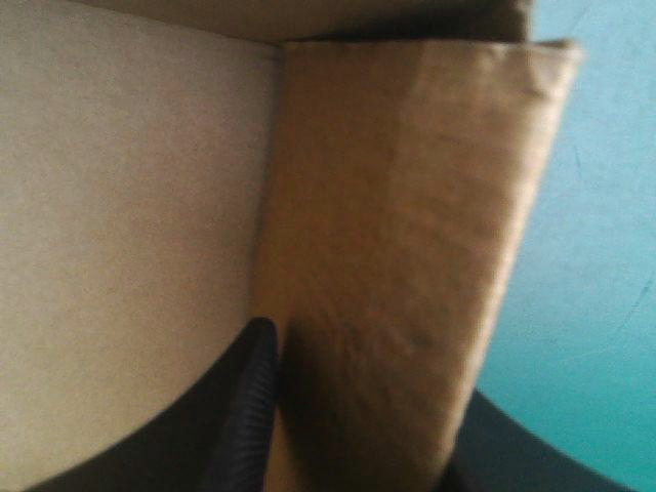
- Which object, the point at [597, 46] or the point at [360, 338], has more distance to the camera?
= point at [597, 46]
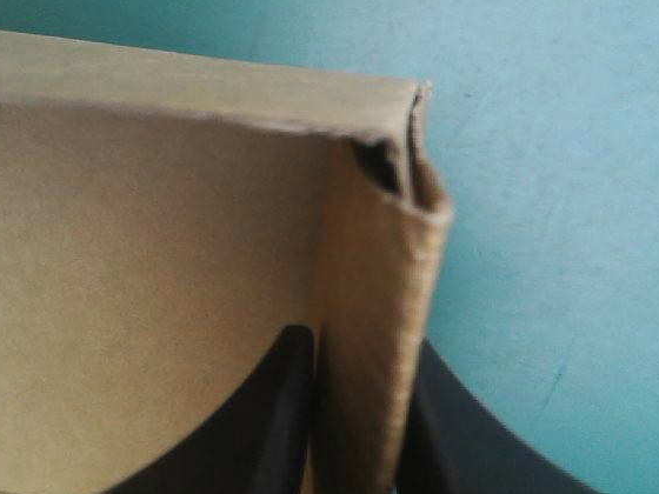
- Which object, the point at [294, 262] or the point at [546, 447], has more distance to the camera?
= point at [546, 447]
